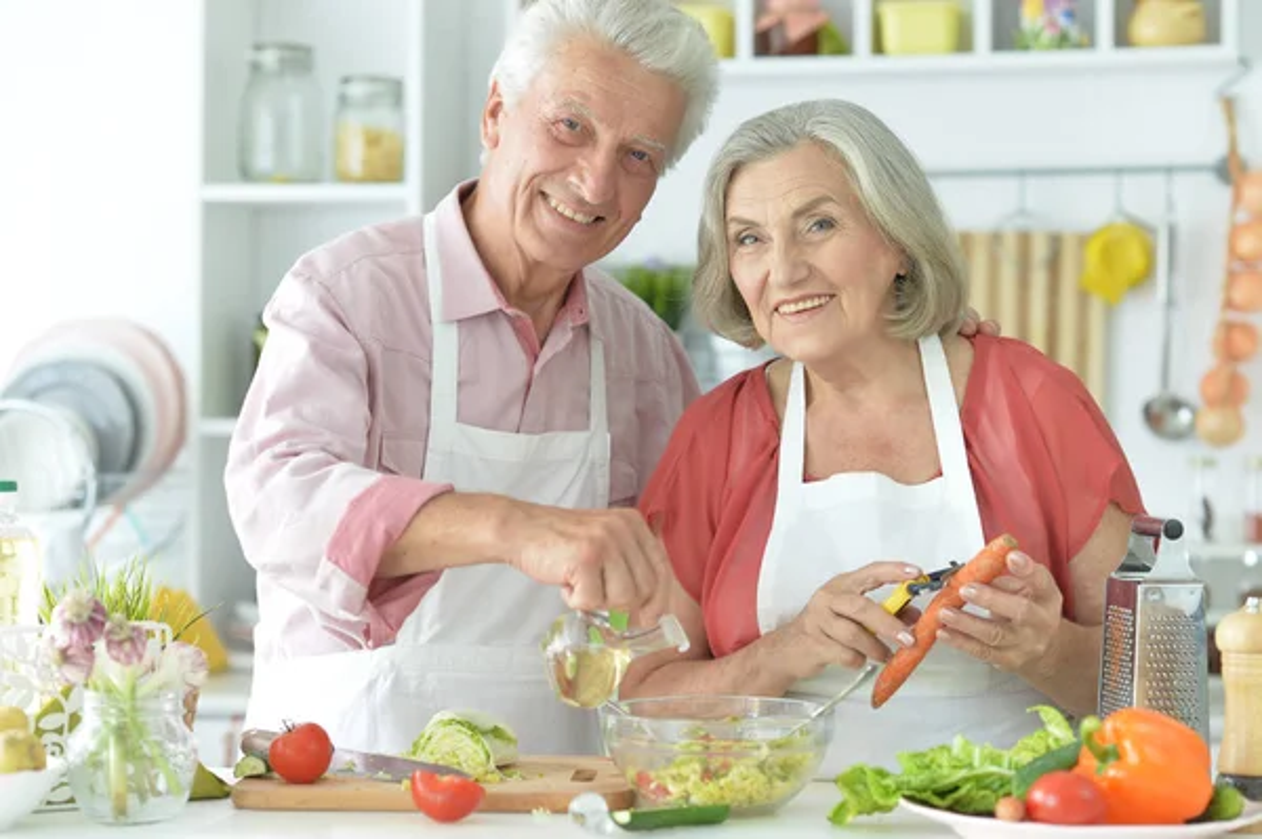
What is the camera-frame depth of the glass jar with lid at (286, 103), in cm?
350.3
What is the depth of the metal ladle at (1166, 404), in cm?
359.7
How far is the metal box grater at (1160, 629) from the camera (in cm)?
193.4
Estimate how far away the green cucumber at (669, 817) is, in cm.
183.8
